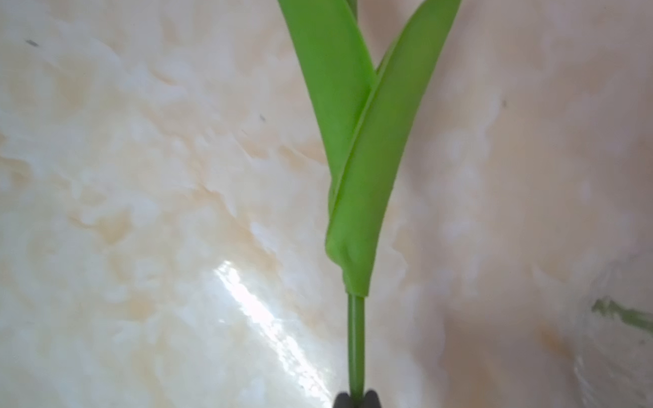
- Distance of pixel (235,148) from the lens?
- Estimated at 15.9 centimetres.
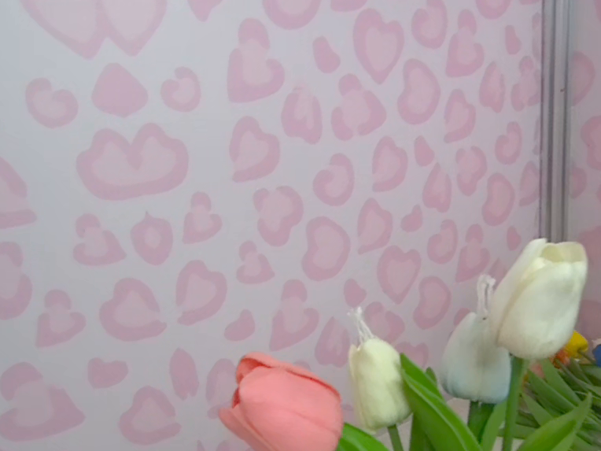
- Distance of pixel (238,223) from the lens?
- Estimated at 59.2 centimetres.
